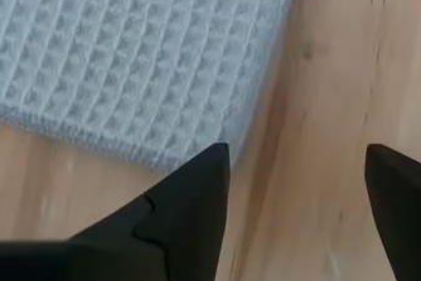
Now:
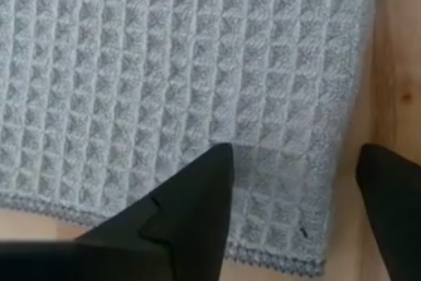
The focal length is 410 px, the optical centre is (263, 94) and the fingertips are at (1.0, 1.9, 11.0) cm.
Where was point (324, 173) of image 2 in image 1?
[248, 100]
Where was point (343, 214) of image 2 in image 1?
[251, 135]
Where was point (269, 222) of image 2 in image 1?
[191, 136]
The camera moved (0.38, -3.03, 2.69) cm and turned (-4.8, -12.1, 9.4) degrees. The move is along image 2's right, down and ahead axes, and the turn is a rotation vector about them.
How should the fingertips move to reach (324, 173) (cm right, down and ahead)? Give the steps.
Same point in image 1: (248, 100)
Lens distortion: small
Corrected for the turn = (248, 100) rotated by (4.8, 12.1, -9.4) degrees = (333, 61)
Shift in y = 61 - 173 = -112 px
Pixels from centre = 61 - 94 = -33 px
Depth = (focal length × move down - pixels from centre × move ahead) / shift = (410 × (-3.03) - (-33) × 2.69) / (-112) = (-1242.3 - (-88.77)) / (-112) = -1153.53 / (-112) = 10.3 cm
Right of the camera = (x - centre x) × depth / focal length = (324 - 263) × 10.3 / 410 = 1.5 cm
Down from the camera = (y - centre y) × depth / focal length = (173 - 94) × 10.3 / 410 = 2.0 cm
From the fingertips = (right, down, depth) - fingertips = (1.5, 2.0, 10.3) - (1.0, 1.9, 11.0) = (0.5, 0.1, -0.7) cm
Between the fingers? yes
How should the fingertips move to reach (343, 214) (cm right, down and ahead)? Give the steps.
Same point in image 1: (251, 135)
Lens distortion: small
Corrected for the turn = (251, 135) rotated by (4.8, 12.1, -9.4) degrees = (342, 95)
Shift in y = 95 - 214 = -119 px
Pixels from centre = 95 - 94 = 1 px
Depth = (focal length × move down - pixels from centre × move ahead) / shift = (410 × (-3.03) - 1 × 2.69) / (-119) = (-1242.3 - 2.69) / (-119) = -1244.99 / (-119) = 10.5 cm
Right of the camera = (x - centre x) × depth / focal length = (343 - 263) × 10.5 / 410 = 2.0 cm
Down from the camera = (y - centre y) × depth / focal length = (214 - 94) × 10.5 / 410 = 3.1 cm
From the fingertips = (right, down, depth) - fingertips = (2.0, 3.1, 10.5) - (1.0, 1.9, 11.0) = (1.0, 1.2, -0.5) cm
Between the fingers? yes
